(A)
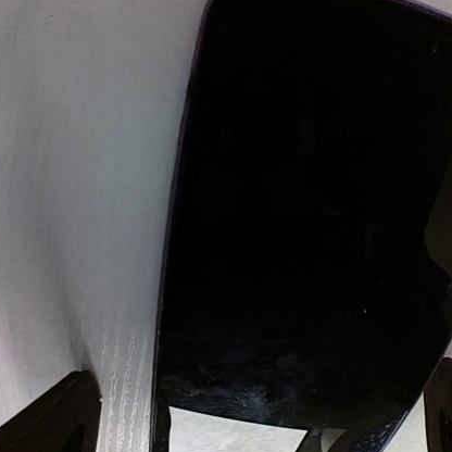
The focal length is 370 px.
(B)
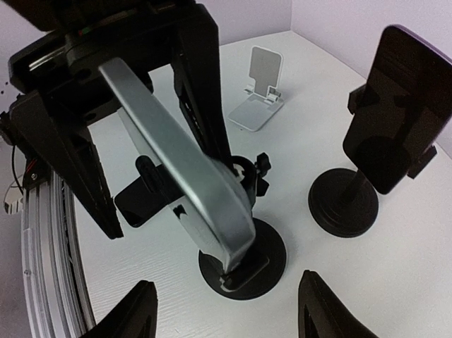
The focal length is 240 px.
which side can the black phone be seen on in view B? right
